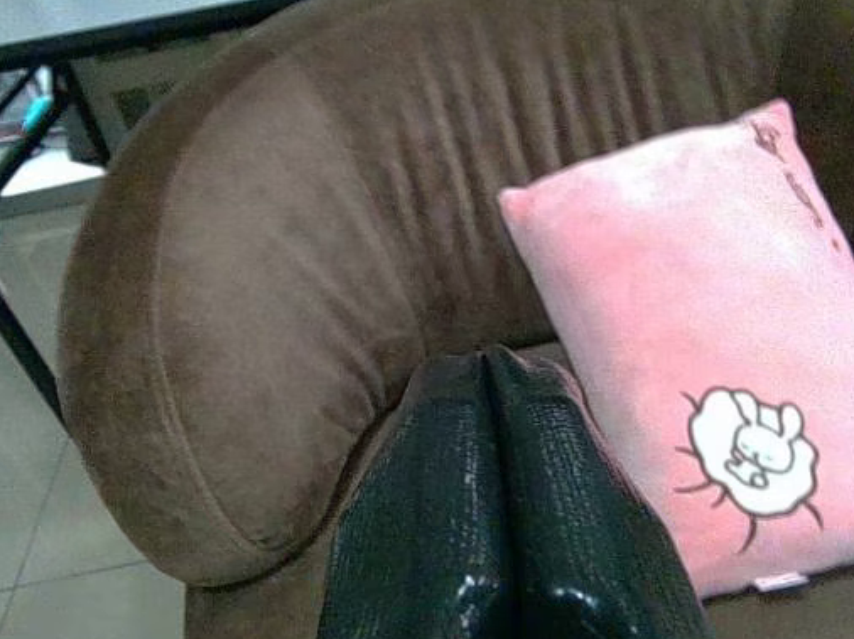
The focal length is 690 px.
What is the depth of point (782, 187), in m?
0.54
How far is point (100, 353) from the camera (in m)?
0.45
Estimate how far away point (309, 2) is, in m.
0.62
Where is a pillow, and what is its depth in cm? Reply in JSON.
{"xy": [780, 418], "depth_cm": 43.4}
